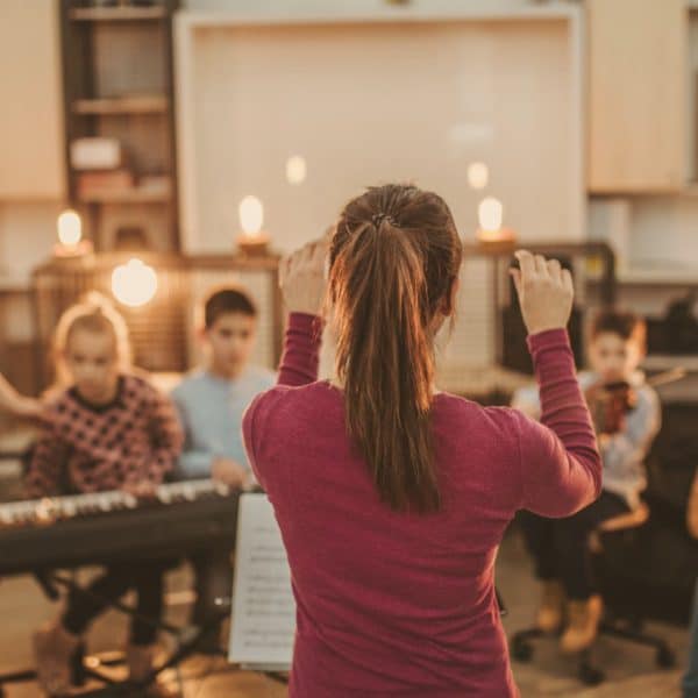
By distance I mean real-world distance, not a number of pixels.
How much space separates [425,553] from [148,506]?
1.43 m

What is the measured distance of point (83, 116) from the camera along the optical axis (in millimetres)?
4828

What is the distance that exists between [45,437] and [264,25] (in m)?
2.62

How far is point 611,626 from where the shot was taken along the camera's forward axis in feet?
10.0

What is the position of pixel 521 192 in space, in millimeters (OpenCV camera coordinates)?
(751, -681, 4809)

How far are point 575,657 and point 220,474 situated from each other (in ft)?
3.67

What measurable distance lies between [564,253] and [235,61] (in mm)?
1787

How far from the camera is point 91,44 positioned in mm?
4887

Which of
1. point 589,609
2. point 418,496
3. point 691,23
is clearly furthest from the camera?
point 691,23

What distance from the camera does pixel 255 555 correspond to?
67.5 inches

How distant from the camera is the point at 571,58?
179 inches

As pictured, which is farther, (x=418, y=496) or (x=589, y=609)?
(x=589, y=609)

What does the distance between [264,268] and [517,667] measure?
1.29 meters

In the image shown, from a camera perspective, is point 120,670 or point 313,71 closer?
point 120,670

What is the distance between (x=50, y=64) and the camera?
462cm

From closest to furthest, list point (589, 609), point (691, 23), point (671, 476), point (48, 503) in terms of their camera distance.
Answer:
point (48, 503)
point (589, 609)
point (671, 476)
point (691, 23)

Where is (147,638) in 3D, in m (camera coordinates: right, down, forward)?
(-0.49, 0.71, 2.71)

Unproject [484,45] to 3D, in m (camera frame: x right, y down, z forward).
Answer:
(0.58, -1.30, 4.76)

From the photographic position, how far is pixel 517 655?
118 inches

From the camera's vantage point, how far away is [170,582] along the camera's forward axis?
12.0ft

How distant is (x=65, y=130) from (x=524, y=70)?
197cm

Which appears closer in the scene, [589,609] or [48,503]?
[48,503]

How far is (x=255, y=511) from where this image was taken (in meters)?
1.72
